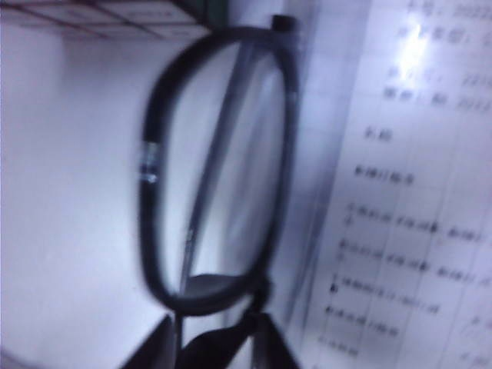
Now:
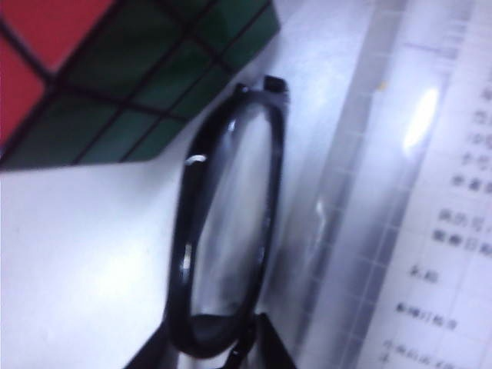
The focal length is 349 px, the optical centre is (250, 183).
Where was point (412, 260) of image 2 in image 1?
[366, 123]
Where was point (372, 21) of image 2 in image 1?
out of view
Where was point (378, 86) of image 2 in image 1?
out of view
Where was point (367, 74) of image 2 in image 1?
out of view
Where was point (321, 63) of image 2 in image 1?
out of view
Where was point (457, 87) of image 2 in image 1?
out of view
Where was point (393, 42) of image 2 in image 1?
out of view
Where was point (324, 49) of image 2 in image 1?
out of view
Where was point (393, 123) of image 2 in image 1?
out of view
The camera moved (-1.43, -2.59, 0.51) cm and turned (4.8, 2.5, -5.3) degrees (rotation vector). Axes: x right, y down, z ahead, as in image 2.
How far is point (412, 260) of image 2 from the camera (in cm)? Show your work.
Match in image 1: (366, 123)
Lens distortion: small
With the camera's turn undone = (366, 123) rotated by (-4.8, -2.5, 5.3) degrees = (352, 163)
Disparity in y = 163 - 260 = -97 px
Pixels from centre = 163 - 183 = -20 px
Depth = (focal length * move down - pixels from centre * move ahead) / disparity = (349 * (-2.59) - (-20) * 0.51) / (-97) = (-903.91 - (-10.2)) / (-97) = -893.71 / (-97) = 9.2 cm
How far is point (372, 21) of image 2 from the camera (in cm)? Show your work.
Match in image 1: out of view, so can't triangulate
Depth ~ 9.2 cm
